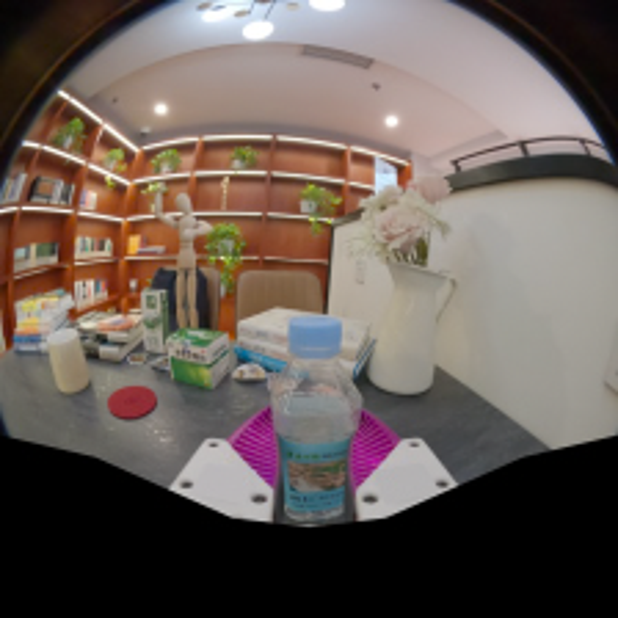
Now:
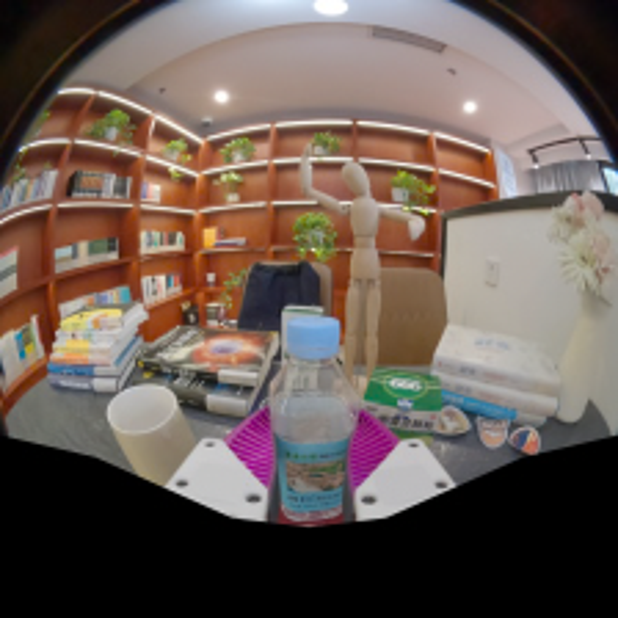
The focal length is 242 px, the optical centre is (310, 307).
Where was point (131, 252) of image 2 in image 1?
[67, 257]
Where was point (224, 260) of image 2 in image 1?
[145, 267]
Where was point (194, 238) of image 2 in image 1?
[120, 245]
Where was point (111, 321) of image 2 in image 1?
[52, 303]
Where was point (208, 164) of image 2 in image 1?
[139, 173]
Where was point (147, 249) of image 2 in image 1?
[80, 255]
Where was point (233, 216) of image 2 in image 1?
[155, 225]
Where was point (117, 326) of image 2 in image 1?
[55, 307]
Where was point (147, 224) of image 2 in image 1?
[82, 230]
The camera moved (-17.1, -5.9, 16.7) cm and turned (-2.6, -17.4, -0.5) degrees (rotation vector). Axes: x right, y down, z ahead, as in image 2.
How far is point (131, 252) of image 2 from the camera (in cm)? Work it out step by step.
In image 1: (67, 257)
Lens distortion: too large to triangulate
Depth by eye: about 141.5 cm
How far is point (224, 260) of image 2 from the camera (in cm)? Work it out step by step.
In image 1: (145, 267)
Lens distortion: too large to triangulate
Depth by eye: about 244.2 cm
